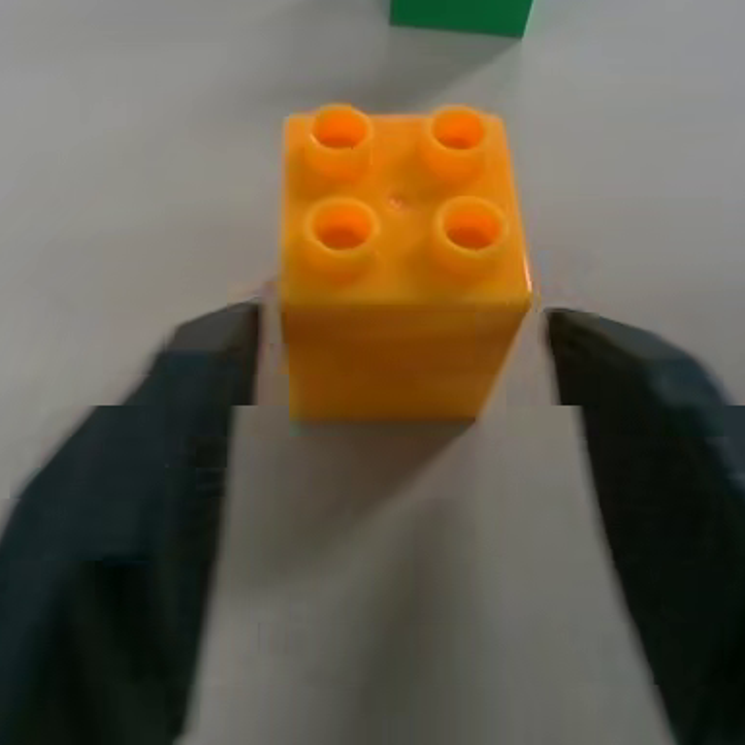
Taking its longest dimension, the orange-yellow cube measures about forty-six millimetres.
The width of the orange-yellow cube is thirty-two millimetres.
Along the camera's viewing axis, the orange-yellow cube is ninety-eight millimetres out.
